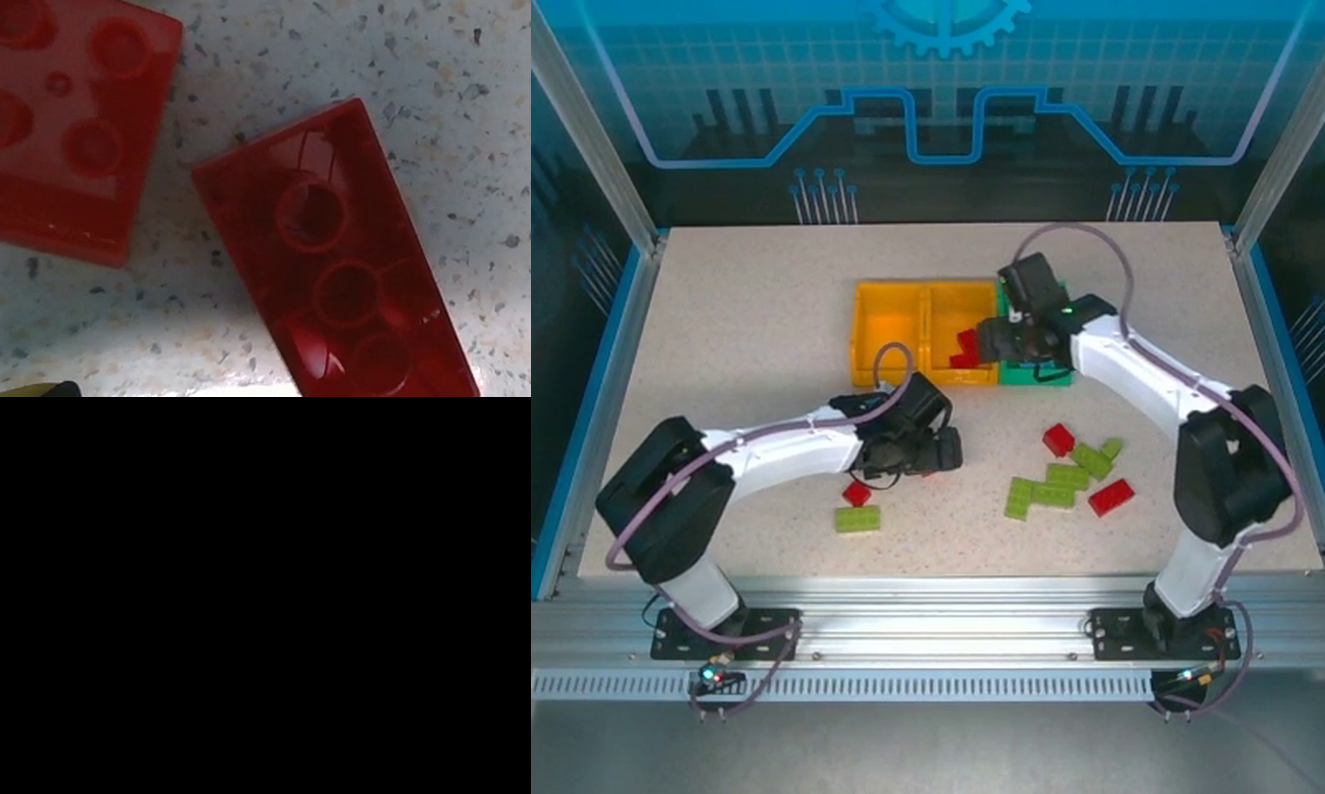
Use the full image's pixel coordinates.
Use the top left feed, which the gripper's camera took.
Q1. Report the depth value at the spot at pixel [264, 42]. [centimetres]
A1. 11.5cm

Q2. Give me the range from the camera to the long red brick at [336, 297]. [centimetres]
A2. 10.3cm

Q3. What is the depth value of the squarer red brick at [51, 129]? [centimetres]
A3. 9.5cm

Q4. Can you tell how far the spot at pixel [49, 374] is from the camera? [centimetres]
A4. 11.9cm

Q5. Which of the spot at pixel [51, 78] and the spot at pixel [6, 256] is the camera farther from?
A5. The spot at pixel [6, 256]

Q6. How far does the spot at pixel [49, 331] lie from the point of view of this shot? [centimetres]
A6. 11.8cm

